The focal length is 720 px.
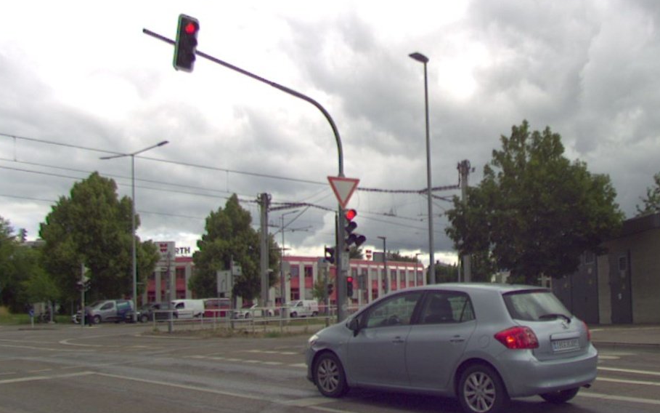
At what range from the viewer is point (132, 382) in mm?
11970

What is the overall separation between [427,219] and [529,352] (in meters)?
13.6

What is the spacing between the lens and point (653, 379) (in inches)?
392

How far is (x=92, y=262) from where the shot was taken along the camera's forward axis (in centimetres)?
6350

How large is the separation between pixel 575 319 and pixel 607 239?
2145cm

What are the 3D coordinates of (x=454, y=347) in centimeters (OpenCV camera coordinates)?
(142, 155, 807)

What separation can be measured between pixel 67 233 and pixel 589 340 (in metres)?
62.0

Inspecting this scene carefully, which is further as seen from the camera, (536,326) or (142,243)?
(142,243)

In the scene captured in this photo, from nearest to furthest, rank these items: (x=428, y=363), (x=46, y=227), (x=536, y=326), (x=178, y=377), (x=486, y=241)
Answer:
1. (x=536, y=326)
2. (x=428, y=363)
3. (x=178, y=377)
4. (x=486, y=241)
5. (x=46, y=227)

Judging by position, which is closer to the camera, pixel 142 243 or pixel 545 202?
pixel 545 202

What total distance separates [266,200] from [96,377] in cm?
3368

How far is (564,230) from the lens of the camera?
83.9 ft

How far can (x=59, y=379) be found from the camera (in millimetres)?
12762

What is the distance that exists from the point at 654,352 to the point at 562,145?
12.8m

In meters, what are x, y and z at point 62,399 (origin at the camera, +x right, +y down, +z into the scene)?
(-3.70, 2.61, 10.21)

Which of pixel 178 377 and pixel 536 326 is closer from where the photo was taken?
pixel 536 326

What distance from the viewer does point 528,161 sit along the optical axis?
2412 cm

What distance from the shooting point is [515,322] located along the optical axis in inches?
303

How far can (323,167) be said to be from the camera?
16.8 meters

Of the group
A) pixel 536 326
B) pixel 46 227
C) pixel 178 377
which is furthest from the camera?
pixel 46 227

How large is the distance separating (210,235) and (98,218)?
1422 cm

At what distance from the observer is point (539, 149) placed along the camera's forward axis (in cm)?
2539

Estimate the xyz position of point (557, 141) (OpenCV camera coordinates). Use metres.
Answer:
(8.07, -2.24, 25.27)
